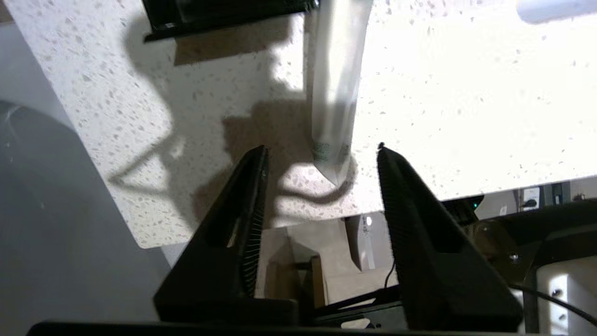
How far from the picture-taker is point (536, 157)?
240mm

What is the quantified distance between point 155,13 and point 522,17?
0.724ft

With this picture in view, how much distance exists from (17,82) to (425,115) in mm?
545

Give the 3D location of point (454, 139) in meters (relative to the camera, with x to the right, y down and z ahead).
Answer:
(0.119, -0.026, 0.232)

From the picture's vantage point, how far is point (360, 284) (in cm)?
156.4

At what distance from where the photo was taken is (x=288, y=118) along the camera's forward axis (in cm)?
22.3

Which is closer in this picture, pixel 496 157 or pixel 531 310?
pixel 496 157

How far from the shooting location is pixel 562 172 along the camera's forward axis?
0.809 ft

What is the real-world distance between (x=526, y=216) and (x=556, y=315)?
0.469 ft

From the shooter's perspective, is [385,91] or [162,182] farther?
[162,182]

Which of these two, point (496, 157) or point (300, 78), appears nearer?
point (300, 78)

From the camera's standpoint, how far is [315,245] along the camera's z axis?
53.32 inches

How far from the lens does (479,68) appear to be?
0.208 metres

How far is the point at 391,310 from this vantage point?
346 mm

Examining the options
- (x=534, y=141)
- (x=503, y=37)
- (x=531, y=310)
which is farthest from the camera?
(x=531, y=310)

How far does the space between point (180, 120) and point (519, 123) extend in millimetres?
254

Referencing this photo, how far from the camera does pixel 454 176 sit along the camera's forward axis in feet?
0.812

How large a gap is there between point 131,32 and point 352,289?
5.216 ft

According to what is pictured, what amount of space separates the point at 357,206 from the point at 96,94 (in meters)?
0.216

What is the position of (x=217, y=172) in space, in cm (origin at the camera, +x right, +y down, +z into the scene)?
(-6.6, 0.0, 24.3)

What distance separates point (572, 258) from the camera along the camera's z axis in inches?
13.44

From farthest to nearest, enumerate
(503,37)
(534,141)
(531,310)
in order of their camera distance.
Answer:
(531,310), (534,141), (503,37)

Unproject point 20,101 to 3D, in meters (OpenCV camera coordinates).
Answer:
(-0.411, -0.107, 0.441)
